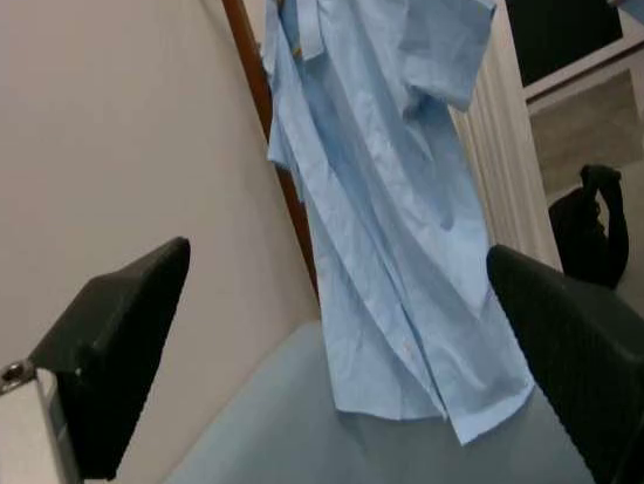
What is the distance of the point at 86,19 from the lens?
2.059 feet

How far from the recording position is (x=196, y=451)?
1.976 ft

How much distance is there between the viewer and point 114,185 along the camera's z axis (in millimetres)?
593

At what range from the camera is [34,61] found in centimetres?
53.4

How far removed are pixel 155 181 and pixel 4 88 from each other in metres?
0.227

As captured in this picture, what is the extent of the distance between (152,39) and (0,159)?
36.0 centimetres

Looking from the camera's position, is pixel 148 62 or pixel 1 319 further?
pixel 148 62

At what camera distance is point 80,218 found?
53.7cm

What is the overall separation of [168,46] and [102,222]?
0.345 meters

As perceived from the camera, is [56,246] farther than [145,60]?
No

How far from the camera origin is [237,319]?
2.442 ft

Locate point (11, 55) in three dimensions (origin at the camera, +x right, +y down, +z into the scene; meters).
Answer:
(-0.433, -0.194, 0.510)

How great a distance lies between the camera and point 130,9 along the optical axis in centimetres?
71.2

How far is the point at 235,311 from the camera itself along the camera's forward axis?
746mm

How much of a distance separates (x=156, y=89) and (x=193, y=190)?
158mm

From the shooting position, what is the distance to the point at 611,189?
1.365 m

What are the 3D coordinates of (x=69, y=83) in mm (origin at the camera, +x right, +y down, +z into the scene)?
(-391, -184, 572)

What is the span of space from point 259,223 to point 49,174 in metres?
0.428

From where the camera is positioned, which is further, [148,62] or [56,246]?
[148,62]

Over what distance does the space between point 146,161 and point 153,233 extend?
0.101 m

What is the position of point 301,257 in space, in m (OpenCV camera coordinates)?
(-0.054, 0.030, 0.978)
